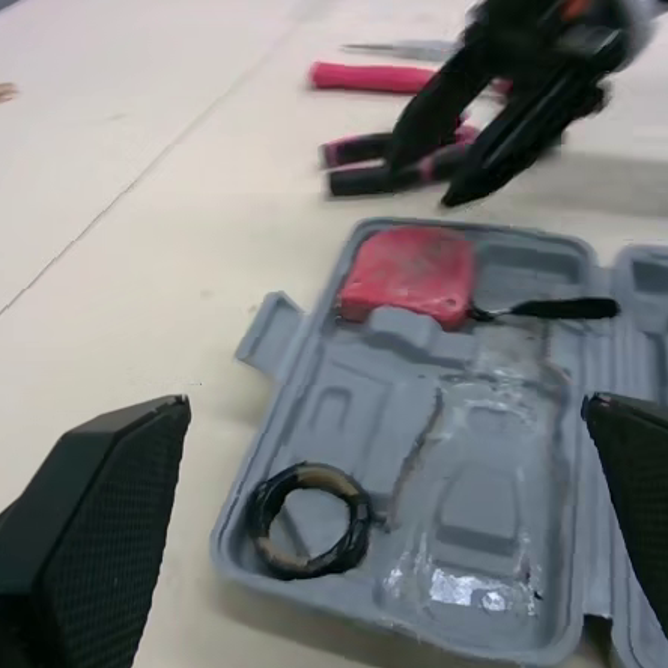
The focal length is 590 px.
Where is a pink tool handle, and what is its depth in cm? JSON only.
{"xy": [330, 75], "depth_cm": 47.3}
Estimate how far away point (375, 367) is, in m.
0.255
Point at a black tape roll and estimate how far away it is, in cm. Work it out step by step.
Location: (270, 495)
Edges: (249, 532), (370, 508)
Span in the image = sqrt((370 - 249)^2 + (532 - 508)^2) = 123 px
Actual span ≈ 4.3 cm
Distance from the camera = focal length * actual span / span in the image = 590 * 4.3 / 123 = 20.6 cm
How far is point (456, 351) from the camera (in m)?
0.255
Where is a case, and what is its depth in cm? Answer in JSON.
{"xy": [497, 548], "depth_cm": 19.8}
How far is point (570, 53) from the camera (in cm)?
24.1
